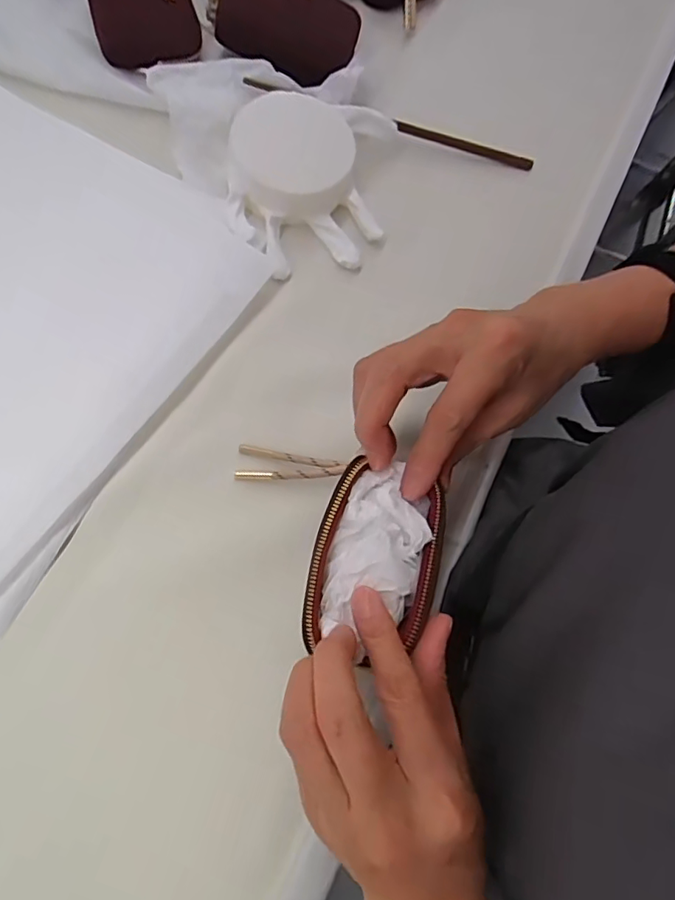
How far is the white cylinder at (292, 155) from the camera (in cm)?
38.9
